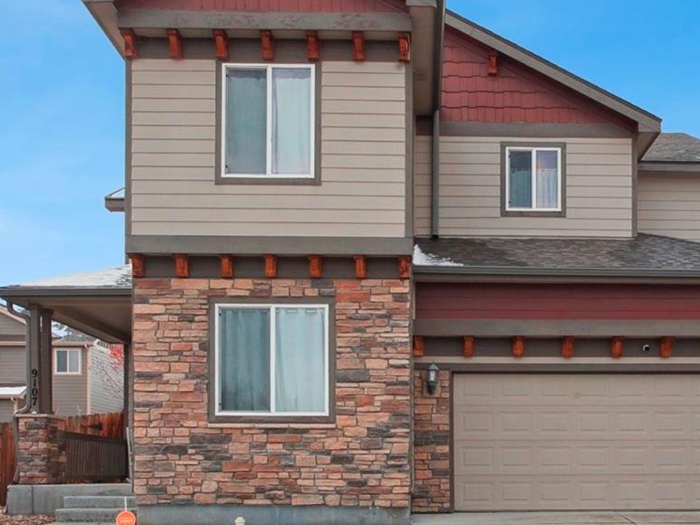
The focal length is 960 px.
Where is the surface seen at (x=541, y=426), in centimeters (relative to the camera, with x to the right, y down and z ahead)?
(265, 227, 1308)

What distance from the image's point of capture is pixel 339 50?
11850 millimetres

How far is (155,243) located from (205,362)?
1526mm

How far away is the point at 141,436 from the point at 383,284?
11.1 feet

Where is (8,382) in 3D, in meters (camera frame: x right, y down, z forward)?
(-13.04, 4.66, 38.97)

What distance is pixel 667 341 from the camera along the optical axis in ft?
42.3

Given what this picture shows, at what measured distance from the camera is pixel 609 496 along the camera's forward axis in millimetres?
12898

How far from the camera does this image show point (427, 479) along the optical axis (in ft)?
42.5

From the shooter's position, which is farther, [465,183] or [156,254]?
[465,183]

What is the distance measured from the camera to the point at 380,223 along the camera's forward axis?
11547 mm

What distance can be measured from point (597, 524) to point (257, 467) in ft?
13.9

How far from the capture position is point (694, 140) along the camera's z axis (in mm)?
17589

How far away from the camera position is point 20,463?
44.1ft

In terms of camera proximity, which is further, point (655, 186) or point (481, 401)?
point (655, 186)

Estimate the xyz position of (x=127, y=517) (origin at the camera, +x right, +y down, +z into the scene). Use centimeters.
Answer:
(-250, 290, 1128)

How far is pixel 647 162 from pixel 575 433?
516 centimetres

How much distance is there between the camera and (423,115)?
15.0 meters

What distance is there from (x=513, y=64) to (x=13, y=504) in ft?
31.5

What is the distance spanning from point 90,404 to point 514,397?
28904 mm

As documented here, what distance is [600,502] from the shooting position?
1288 centimetres

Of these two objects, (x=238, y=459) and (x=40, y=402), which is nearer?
(x=238, y=459)
